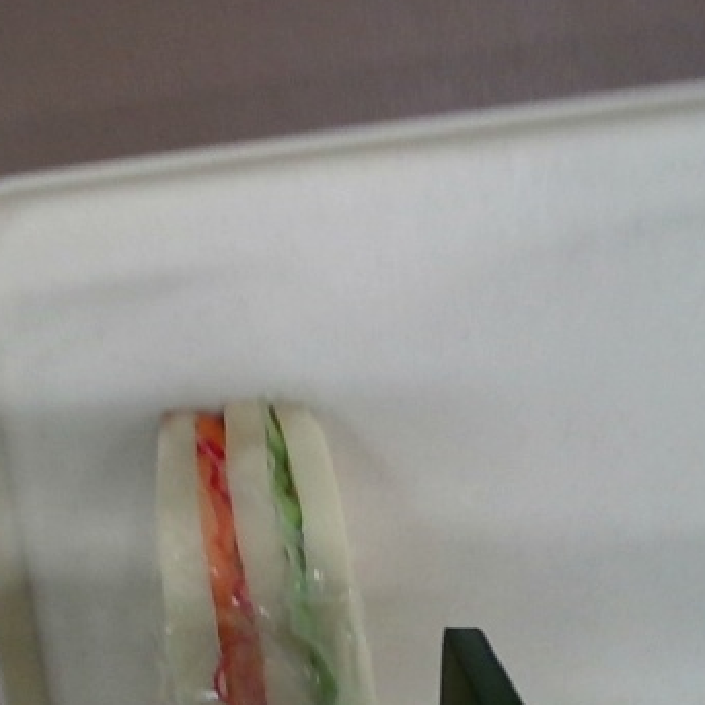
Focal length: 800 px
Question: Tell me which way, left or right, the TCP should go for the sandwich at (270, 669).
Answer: right

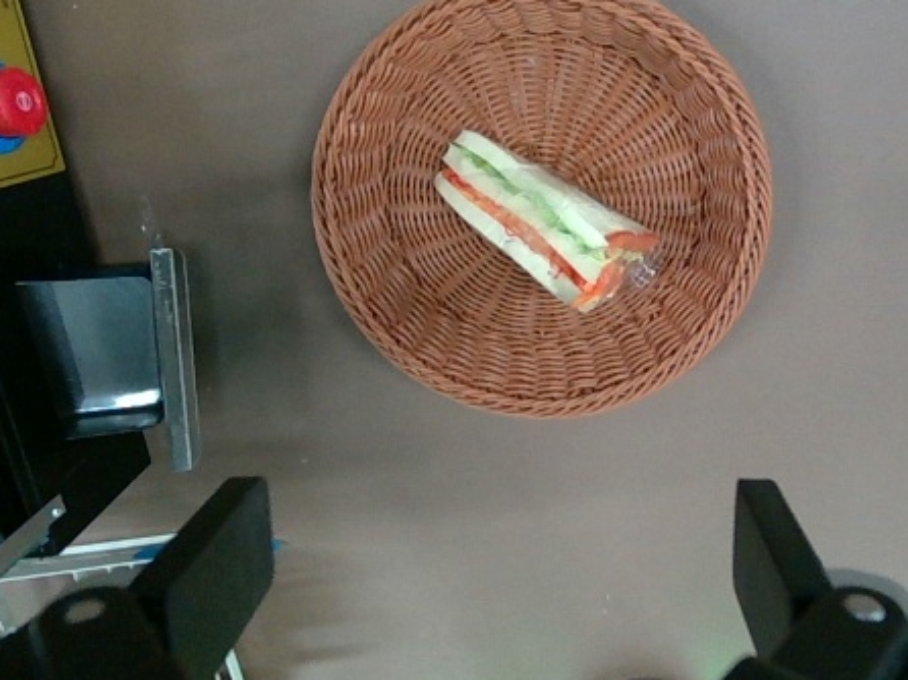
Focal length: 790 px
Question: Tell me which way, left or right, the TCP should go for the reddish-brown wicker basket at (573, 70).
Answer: right

